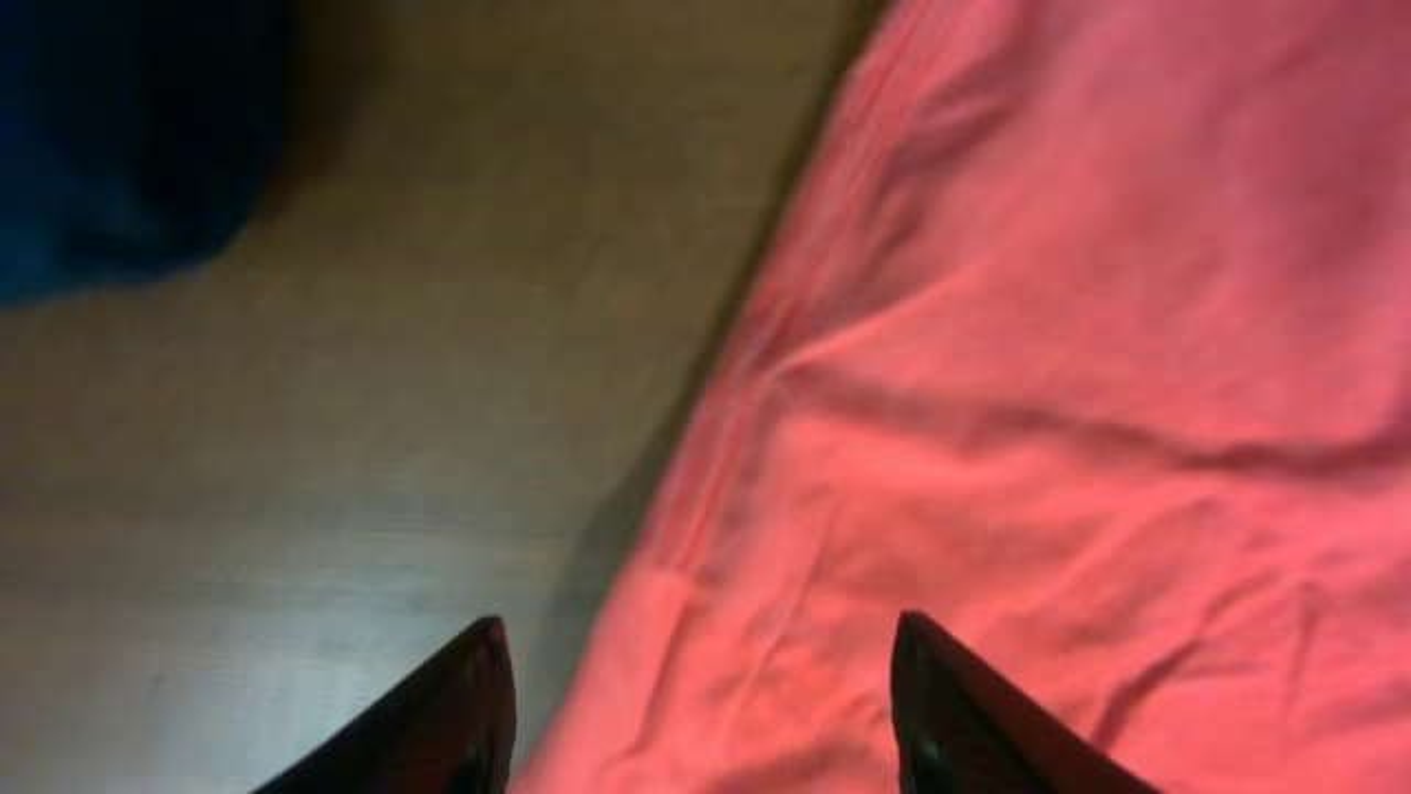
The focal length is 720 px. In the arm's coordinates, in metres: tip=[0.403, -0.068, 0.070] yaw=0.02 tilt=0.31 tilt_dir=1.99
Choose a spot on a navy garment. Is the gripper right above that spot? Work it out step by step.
Navy garment: at (144, 80)
Spot straight below the gripper: (744, 484)
Error right in the image ≈ -0.113 m
Error up in the image ≈ 0.085 m
Image right, in the arm's axes = (cos(yaw), sin(yaw)) = (cos(0.02), sin(0.02)) = (1.000, 0.020)
Image up, in the arm's axes = (-sin(yaw), cos(yaw)) = (-0.020, 1.000)
Move = error right · image right + error up · image up = -0.113 · (1.000, 0.020) + 0.085 · (-0.020, 1.000) = (-0.115, 0.083) m
Target = tip + move = (0.403, -0.068) + (-0.115, 0.083) = (0.288, 0.015) m
Distance to move = √((-0.115)² + 0.083²) = 0.142 m
Lined up (within 0.02 m)? 0.142 ≥ 0.02, so no
